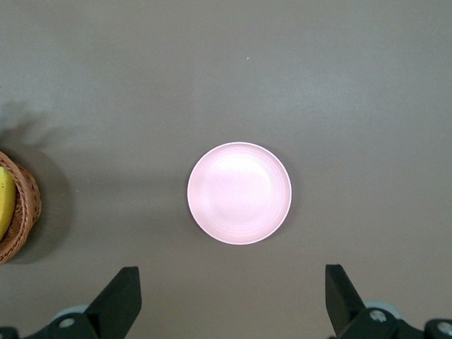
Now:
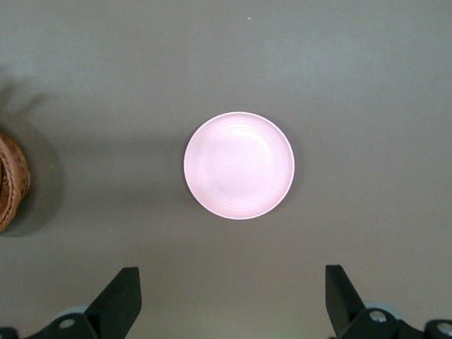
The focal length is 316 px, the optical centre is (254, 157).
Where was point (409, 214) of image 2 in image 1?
[403, 238]
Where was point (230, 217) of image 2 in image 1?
[231, 242]
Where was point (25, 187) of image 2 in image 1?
[36, 214]
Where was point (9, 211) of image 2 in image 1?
[20, 237]
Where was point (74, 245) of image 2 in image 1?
[80, 271]
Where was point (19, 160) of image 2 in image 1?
[32, 189]
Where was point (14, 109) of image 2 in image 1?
[31, 141]
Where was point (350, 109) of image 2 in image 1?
[343, 138]
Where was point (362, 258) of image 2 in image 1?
[361, 283]
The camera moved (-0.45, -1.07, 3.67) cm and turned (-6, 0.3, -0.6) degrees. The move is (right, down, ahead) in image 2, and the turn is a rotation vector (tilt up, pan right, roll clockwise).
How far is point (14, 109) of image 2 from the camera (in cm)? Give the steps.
Match in image 1: (31, 141)
Lens distortion: small
With the camera's turn undone = (31, 141) rotated by (6, -0.3, 0.6) degrees = (26, 105)
Disparity in x = 26 - 14 = 12 px
Pixels from centre = 26 - 254 = -228 px
Depth = (focal length * move right - pixels from centre * move ahead) / disparity = (316 * (-0.45) - (-228) * 3.67) / 12 = (-142.2 - (-836.76)) / 12 = 694.56 / 12 = 57.9 cm
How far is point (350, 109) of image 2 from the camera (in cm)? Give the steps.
Match in image 1: (343, 138)
Lens distortion: small
With the camera's turn undone = (343, 138) rotated by (6, -0.3, 0.6) degrees = (343, 105)
Disparity in x = 343 - 350 = -7 px, too small to triangulate
Depth by eye ≈ 56.3 cm
